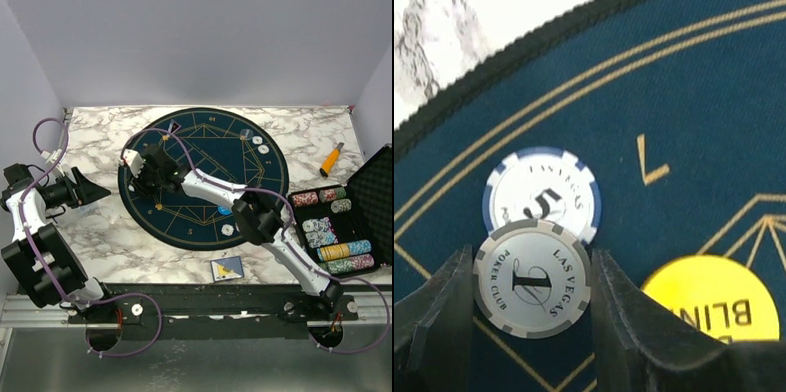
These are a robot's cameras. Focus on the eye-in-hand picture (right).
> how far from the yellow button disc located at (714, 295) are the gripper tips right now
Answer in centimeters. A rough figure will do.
6 centimeters
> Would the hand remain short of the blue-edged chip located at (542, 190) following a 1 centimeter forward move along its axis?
yes
